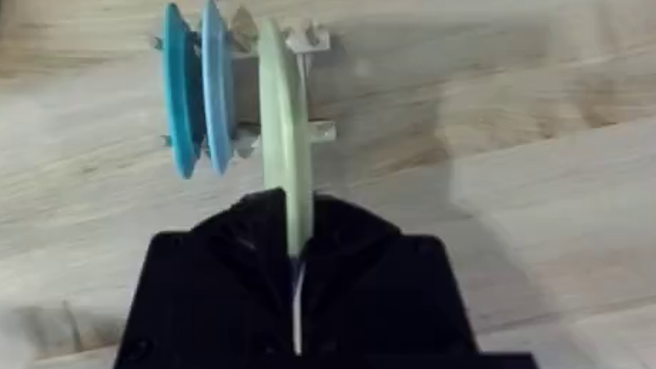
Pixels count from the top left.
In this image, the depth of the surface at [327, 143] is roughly 404 mm.
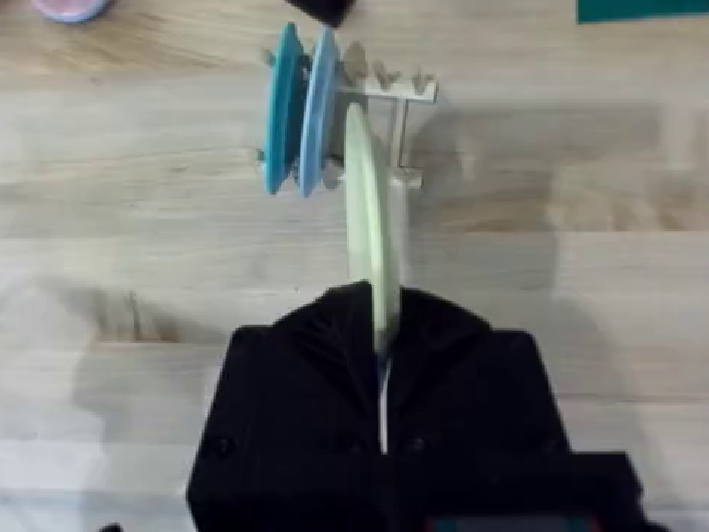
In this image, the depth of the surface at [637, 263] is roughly 408 mm.
